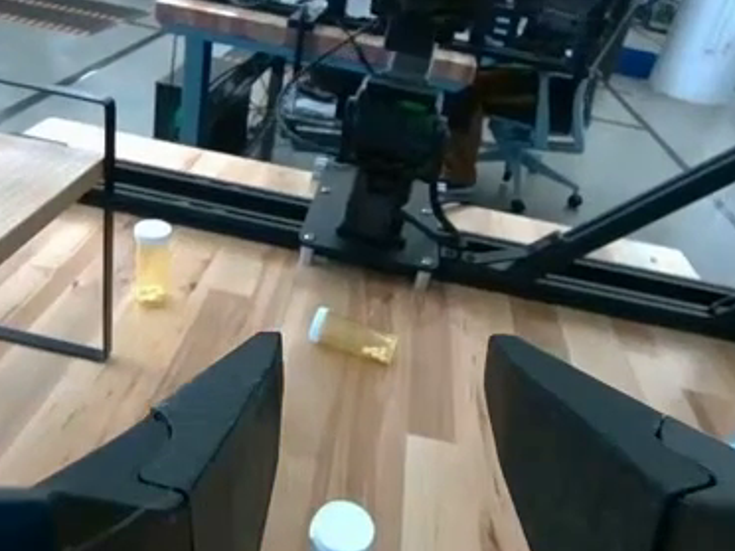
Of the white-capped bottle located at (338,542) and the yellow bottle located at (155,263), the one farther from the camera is the yellow bottle.
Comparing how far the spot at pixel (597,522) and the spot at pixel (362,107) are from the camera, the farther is the spot at pixel (362,107).
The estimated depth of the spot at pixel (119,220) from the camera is 564 millimeters.
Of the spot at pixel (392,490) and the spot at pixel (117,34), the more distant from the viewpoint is the spot at pixel (117,34).
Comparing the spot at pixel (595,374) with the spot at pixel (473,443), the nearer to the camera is the spot at pixel (473,443).
